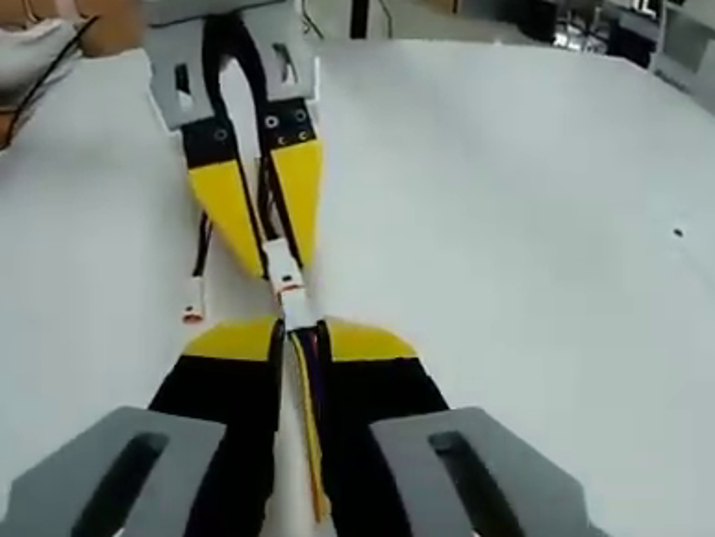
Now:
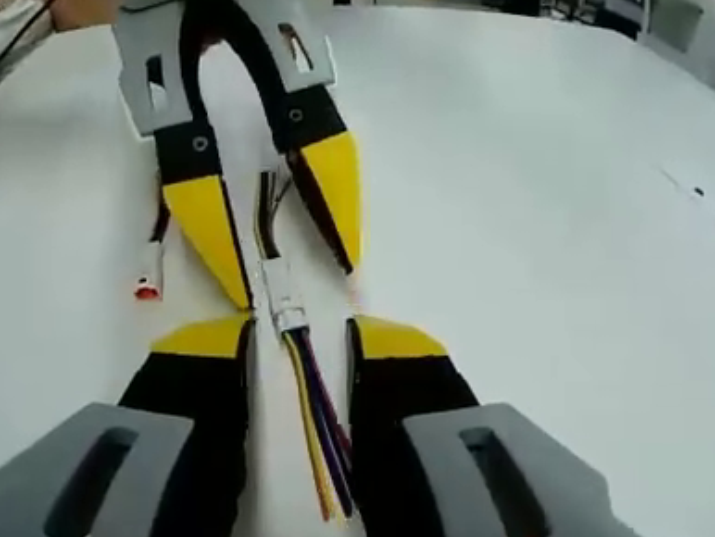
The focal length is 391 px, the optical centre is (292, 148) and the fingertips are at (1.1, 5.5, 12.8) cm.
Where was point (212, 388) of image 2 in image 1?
[244, 392]
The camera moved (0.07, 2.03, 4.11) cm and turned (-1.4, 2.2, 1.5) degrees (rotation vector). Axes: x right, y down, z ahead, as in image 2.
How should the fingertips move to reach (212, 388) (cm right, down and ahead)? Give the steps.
Match in image 1: (244, 392)
Lens distortion: too large to triangulate
Estimated depth ≈ 7.3 cm
Right of the camera ≈ -1.7 cm
Down from the camera ≈ 5.3 cm
Offset = (right, down, depth) - fingertips = (-1.7, 5.3, 7.3) - (1.1, 5.5, 12.8) = (-2.8, -0.2, -5.5) cm
Would the fingertips close on that exact spot? no
